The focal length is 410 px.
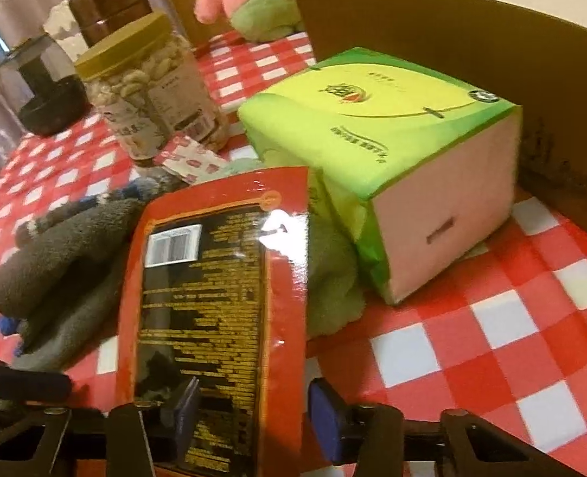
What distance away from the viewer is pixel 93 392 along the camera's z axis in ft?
0.69

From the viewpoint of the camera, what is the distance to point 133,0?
0.48 m

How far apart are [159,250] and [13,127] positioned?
1766 mm

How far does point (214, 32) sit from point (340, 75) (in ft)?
1.79

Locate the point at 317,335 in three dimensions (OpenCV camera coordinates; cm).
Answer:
(1.3, 4.9, 20.0)

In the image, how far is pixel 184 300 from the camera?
7.09 inches

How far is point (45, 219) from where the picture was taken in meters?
0.24

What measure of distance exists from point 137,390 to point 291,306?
0.09 metres

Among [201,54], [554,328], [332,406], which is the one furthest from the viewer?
[201,54]

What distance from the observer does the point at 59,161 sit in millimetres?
481

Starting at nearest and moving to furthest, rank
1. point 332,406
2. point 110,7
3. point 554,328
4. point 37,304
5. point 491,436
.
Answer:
point 491,436 < point 332,406 < point 554,328 < point 37,304 < point 110,7

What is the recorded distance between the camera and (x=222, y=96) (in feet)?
1.49

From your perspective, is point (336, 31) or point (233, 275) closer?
point (233, 275)

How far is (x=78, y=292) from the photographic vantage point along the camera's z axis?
23.1cm

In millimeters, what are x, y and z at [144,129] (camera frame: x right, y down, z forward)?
(-121, -93, 314)

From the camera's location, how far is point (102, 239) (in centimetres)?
21.6

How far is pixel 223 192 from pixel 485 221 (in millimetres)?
137

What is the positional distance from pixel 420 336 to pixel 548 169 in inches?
5.06

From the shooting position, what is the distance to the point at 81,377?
22.1 cm

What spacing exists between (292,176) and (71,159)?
415 mm

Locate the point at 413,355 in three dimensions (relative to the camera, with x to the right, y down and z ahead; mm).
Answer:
(57, 53, 180)

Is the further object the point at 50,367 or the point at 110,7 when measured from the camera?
the point at 110,7

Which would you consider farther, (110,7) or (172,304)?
(110,7)
